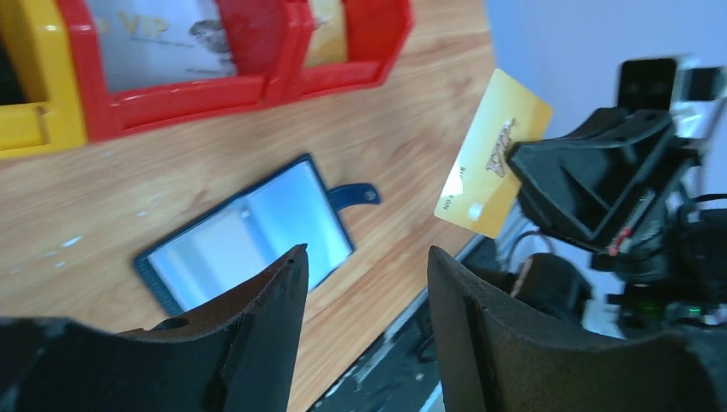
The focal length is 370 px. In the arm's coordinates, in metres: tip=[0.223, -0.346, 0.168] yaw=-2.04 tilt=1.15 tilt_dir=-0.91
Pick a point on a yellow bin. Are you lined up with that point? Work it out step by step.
Yellow bin: at (41, 124)
Spot straight below the gripper: (214, 245)
Error right in the picture ≈ -0.096 m
Error up in the picture ≈ 0.055 m
Picture right, in the arm's axes = (cos(yaw), sin(yaw)) = (cos(-2.04), sin(-2.04)) = (-0.452, -0.892)
Picture up, in the arm's axes = (-sin(yaw), cos(yaw)) = (0.892, -0.452)
Move = error right * picture right + error up * picture up = -0.096 * (-0.452, -0.892) + 0.055 * (0.892, -0.452) = (0.092, 0.061) m
Goal = tip + move = (0.223, -0.346) + (0.092, 0.061) = (0.315, -0.285) m
Length of the move = sqrt(0.092^2 + 0.061^2) = 0.110 m
Lined up (within 0.02 m)? 0.110 >= 0.02, so no
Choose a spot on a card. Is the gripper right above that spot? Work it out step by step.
Card: at (513, 115)
Spot straight below the gripper: (214, 245)
Error right in the picture ≈ 0.085 m
Error up in the picture ≈ 0.072 m
Picture right, in the arm's axes = (cos(yaw), sin(yaw)) = (cos(-2.04), sin(-2.04)) = (-0.452, -0.892)
Picture up, in the arm's axes = (-sin(yaw), cos(yaw)) = (0.892, -0.452)
Move = error right * picture right + error up * picture up = 0.085 * (-0.452, -0.892) + 0.072 * (0.892, -0.452) = (0.026, -0.108) m
Goal = tip + move = (0.223, -0.346) + (0.026, -0.108) = (0.249, -0.454) m
Length of the move = sqrt(0.026^2 + (-0.108)^2) = 0.111 m
Lined up (within 0.02 m)? 0.111 >= 0.02, so no
